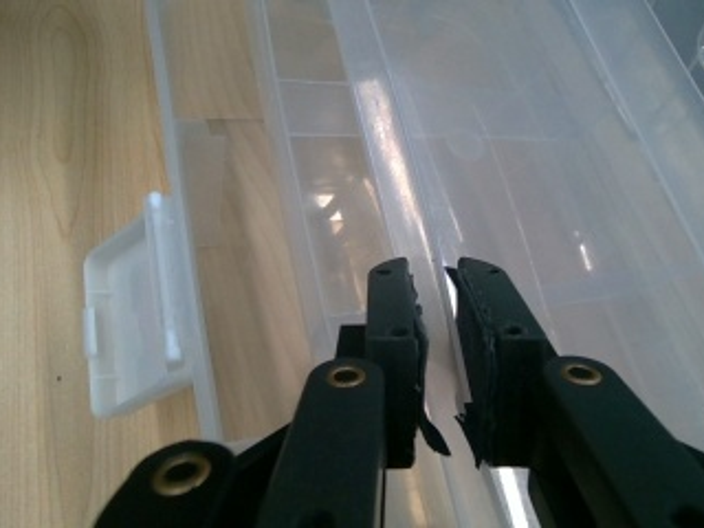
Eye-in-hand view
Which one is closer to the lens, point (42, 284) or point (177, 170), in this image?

point (177, 170)

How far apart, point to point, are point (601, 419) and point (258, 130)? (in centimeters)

30.3 cm

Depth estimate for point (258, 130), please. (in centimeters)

32.5 cm

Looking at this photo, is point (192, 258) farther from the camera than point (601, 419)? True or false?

true

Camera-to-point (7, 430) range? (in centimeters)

21.7 cm

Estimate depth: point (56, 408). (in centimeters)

22.5 cm

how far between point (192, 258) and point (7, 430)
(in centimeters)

12.6 cm

